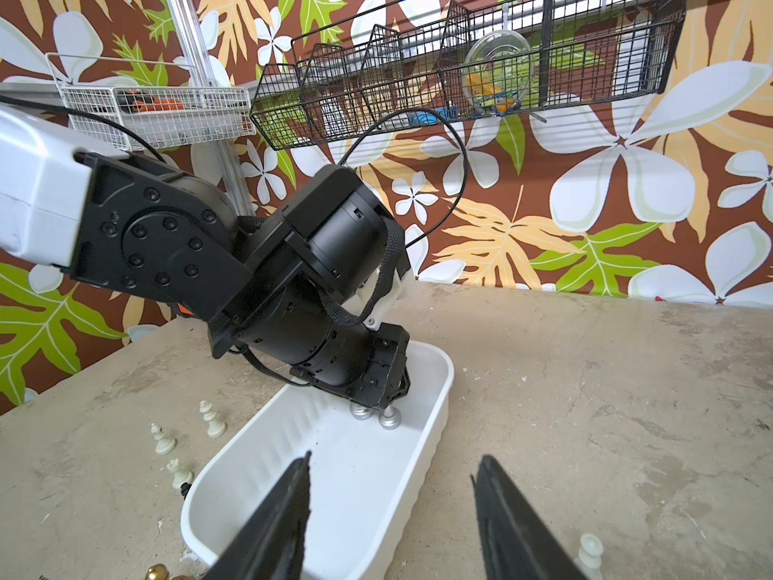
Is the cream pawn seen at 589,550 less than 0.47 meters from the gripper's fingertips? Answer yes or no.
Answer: Yes
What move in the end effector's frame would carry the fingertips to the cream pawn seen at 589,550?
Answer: 0.125 meters right, 0.143 meters down and 0.054 meters forward
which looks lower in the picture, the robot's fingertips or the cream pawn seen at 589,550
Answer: The cream pawn seen at 589,550
